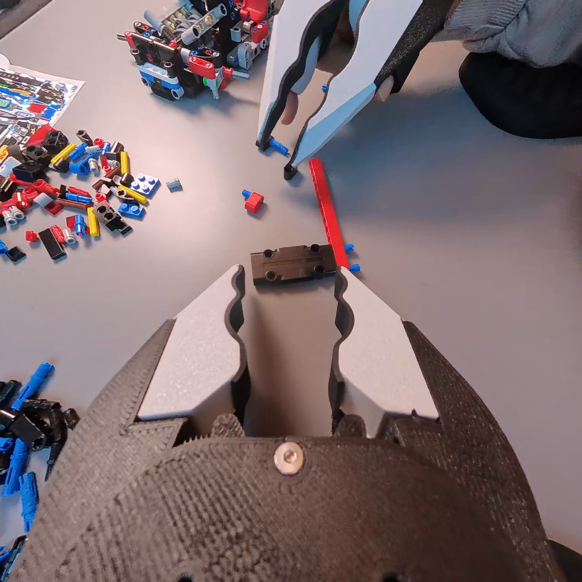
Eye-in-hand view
> What's the distance to the long thin red beam at [327, 214] from the camera position in centimetres? Return JSON.
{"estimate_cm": 17.7}
> Taking 38 cm as the threshold, is point [164, 304] beyond it from the camera? Return JSON.
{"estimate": false}
> Tell me how far it is between the grey tabletop at [441, 220] and the long thin red beam at [327, 214]. I need it in centimetres. Return JSON.
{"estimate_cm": 9.1}
> How far does the grey tabletop at [441, 220] lie from the point of view of this shot in centimetres? Return JSON.
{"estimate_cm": 18.9}
> If I'm looking through this camera, how far away is point [443, 68] in centimetres? Return JSON.
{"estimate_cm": 26.0}
> What distance is there between point [530, 332] and point [84, 186] in centimetres? Return JSON.
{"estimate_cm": 33.2}
> Need to know the nearer one: point [400, 484] or point [76, 220]. Return JSON.
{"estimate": "point [400, 484]"}
> Which has the lower depth value, point [84, 186] or point [286, 359]? Return JSON.
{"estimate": "point [286, 359]"}
